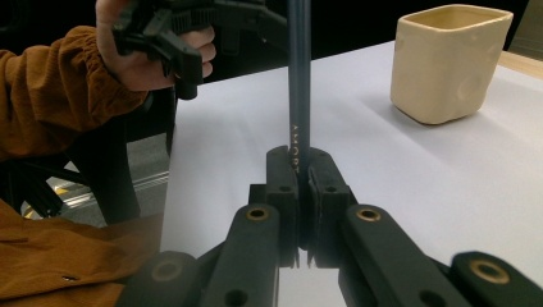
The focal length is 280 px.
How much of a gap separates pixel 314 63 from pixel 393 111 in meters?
0.239

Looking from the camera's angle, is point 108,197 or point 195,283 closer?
point 195,283

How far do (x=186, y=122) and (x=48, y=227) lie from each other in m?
0.221

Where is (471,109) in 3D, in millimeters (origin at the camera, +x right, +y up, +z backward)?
(230, 50, -316)

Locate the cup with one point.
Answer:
[448, 64]

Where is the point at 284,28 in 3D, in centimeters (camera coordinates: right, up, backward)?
(1.2, 10.7, -23.9)

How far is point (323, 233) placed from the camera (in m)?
0.078

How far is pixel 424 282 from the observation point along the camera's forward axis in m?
0.049

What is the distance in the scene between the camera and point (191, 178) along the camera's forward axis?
32.0cm

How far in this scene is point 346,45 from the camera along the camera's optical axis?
86.9cm

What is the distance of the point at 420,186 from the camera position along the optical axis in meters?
0.257

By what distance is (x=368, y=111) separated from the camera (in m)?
0.374

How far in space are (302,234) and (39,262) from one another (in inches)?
11.96

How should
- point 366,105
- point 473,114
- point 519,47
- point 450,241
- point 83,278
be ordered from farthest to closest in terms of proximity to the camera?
point 519,47, point 366,105, point 473,114, point 83,278, point 450,241

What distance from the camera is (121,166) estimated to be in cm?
47.8

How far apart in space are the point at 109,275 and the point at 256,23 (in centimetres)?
28.5

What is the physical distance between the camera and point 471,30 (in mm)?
256

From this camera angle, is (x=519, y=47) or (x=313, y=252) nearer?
(x=313, y=252)
